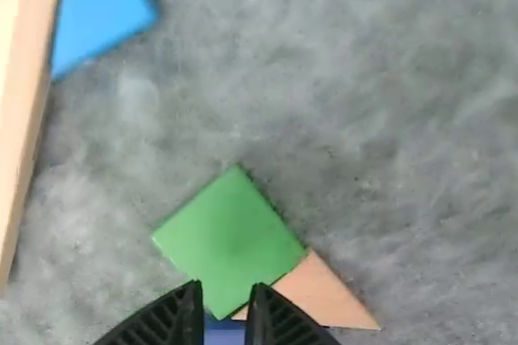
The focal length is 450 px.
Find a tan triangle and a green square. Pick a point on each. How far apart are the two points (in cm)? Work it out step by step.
Tan triangle: at (310, 285), depth ≈ 14.3 cm
Green square: at (227, 239), depth ≈ 14.1 cm
Gap across the image ≈ 3.0 cm
Depth gap = 14.3 - 14.1 = 0.2 cm
Straight-line distance = √(gap across the image² + depth gap²) = √(3.0² + 0.2²) = 3.0 cm
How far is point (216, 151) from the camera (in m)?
0.14
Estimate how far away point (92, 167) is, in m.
0.14
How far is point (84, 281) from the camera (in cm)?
15.6
